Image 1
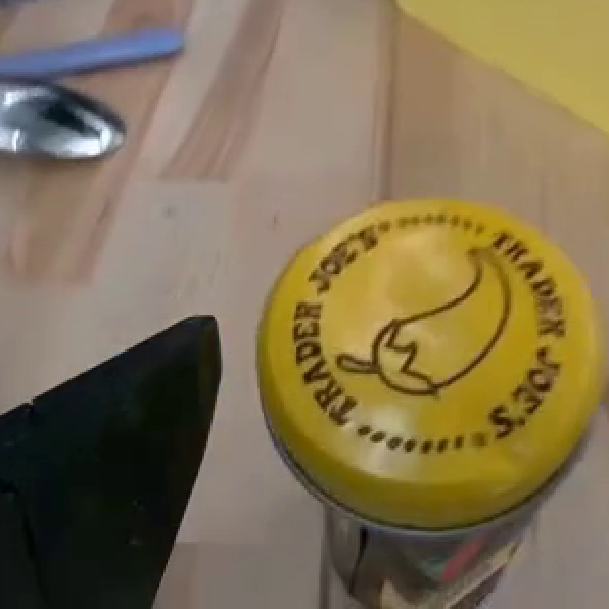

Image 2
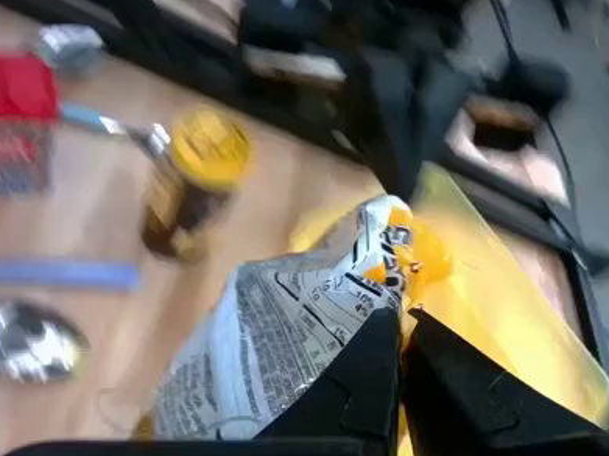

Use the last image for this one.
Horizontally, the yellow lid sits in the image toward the left.
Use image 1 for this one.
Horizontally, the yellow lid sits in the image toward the right.
